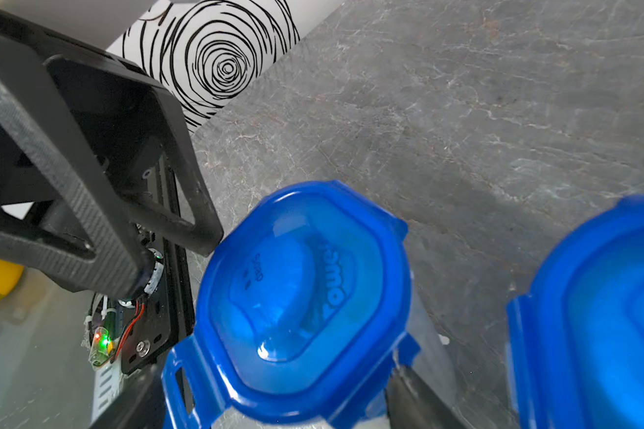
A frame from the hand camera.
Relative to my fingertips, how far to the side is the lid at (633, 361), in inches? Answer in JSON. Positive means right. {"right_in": 2.9}
